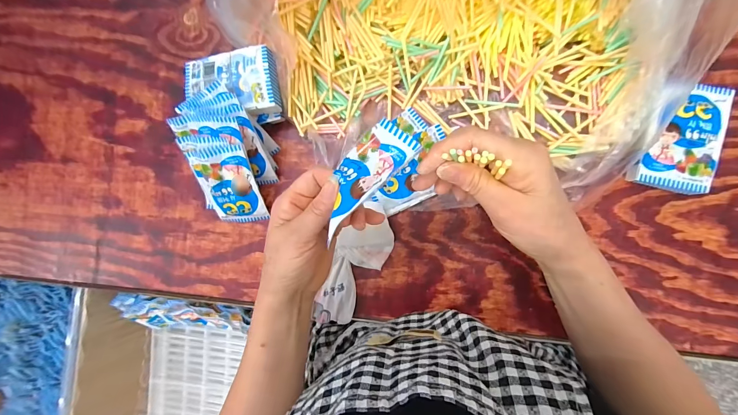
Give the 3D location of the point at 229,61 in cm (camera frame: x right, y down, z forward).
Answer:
(-15.8, -16.5, 37.0)

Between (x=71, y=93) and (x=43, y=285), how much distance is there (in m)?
0.446

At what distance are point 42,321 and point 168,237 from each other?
0.473 metres

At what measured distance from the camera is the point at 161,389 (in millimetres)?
672

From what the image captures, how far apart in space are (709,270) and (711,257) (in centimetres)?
1.4

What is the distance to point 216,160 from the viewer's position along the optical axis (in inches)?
14.19

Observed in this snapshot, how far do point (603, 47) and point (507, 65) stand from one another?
9.4 centimetres

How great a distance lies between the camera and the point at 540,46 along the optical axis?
363 mm

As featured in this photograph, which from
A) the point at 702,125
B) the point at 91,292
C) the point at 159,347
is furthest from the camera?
the point at 159,347

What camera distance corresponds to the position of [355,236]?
0.382 meters

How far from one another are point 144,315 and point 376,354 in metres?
0.536

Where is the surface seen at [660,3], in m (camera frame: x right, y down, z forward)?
(0.239, -0.168, 0.268)

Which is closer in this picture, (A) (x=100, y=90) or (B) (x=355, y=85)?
(B) (x=355, y=85)

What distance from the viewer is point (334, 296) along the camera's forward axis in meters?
0.399

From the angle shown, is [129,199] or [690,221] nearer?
[690,221]

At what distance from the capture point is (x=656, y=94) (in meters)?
0.310

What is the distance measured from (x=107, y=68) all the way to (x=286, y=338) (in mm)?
443

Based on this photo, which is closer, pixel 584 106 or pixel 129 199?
pixel 584 106

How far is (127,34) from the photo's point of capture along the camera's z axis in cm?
44.3

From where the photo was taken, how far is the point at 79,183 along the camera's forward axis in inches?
17.79

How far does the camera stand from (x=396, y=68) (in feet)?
1.257

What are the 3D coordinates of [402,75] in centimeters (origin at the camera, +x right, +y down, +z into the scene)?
(3.9, -15.3, 38.0)

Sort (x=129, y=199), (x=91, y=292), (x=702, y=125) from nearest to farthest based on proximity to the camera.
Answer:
(x=702, y=125) → (x=129, y=199) → (x=91, y=292)
